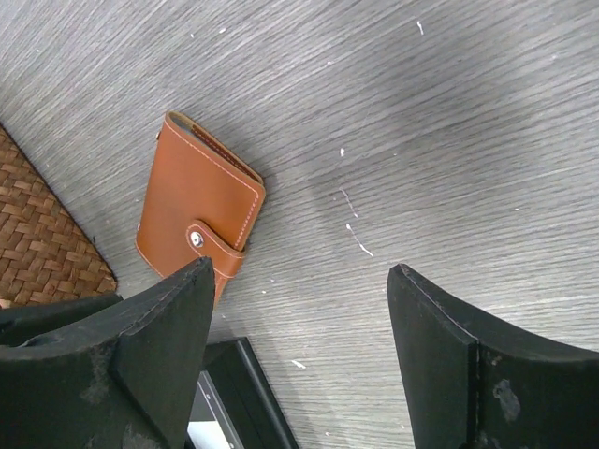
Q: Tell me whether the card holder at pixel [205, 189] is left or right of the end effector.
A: left
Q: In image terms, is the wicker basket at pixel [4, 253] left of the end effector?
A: Yes.
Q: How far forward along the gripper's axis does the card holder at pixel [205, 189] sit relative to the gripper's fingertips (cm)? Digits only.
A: 7.9
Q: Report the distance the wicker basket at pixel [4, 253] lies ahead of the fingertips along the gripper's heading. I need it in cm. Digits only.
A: 8.4
